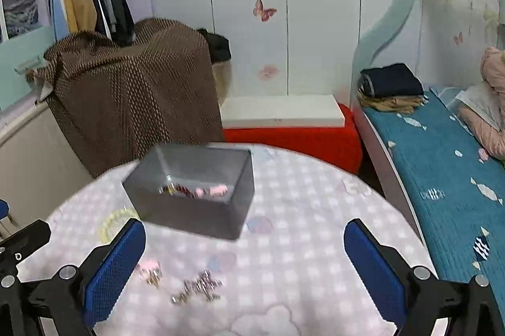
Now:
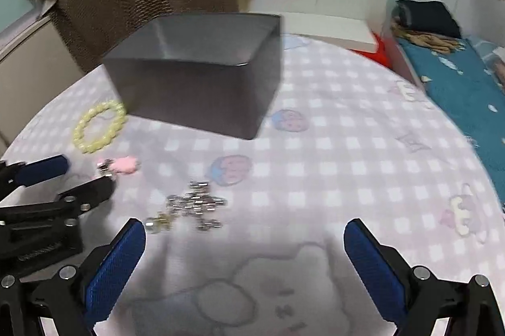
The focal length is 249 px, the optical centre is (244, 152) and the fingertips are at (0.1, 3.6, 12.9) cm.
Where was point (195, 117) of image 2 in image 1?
[194, 225]
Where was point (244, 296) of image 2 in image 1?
out of view
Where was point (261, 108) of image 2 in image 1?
[240, 217]
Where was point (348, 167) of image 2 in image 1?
[302, 254]
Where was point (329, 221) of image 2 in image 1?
[289, 290]
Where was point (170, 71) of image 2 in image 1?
[174, 194]
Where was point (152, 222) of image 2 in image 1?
[175, 298]
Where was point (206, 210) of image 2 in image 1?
[209, 288]
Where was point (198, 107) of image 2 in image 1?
[197, 222]
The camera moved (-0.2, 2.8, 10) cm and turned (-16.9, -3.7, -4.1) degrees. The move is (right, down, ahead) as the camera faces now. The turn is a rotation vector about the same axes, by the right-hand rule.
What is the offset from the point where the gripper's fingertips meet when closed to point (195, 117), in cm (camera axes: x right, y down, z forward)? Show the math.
Same point in image 1: (194, 225)
Lens distortion: too large to triangulate
Estimated depth ≈ 19.6 cm
Right of the camera = (x - centre x) * depth / focal length = (195 - 244) * 19.6 / 249 = -3.9 cm
Down from the camera = (y - centre y) * depth / focal length = (117 - 152) * 19.6 / 249 = -2.8 cm
From the fingertips = (right, down, depth) - fingertips = (-3.9, -2.8, 19.6) - (0.1, 3.6, 12.9) = (-4.0, -6.4, 6.7) cm
Between the fingers? no
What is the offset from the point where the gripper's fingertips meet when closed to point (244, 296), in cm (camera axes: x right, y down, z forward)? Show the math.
Same point in image 1: out of view, so can't triangulate
Estimated depth ≈ 12.3 cm
Right of the camera ≈ 0.0 cm
Down from the camera ≈ 8.2 cm
From the fingertips = (right, down, depth) - fingertips = (0.0, 8.2, 12.3) - (0.1, 3.6, 12.9) = (-0.1, 4.6, -0.6) cm
Between the fingers? no
